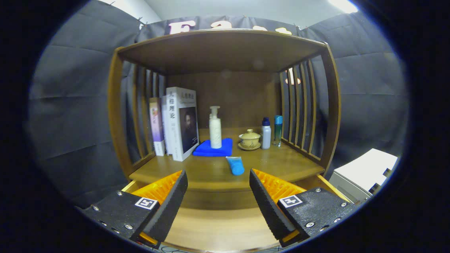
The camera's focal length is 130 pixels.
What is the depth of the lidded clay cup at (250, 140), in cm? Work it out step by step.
Physical size ≈ 7.2 cm
Opposite edges: (239, 140), (259, 140)
Apparent size = 259 − 239 = 20 px
Distance = focal length × physical size / apparent size = 130 × 7.2 / 20 = 46.8 cm
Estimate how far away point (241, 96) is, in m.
0.563
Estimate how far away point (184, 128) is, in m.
0.411
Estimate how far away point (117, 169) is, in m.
0.676
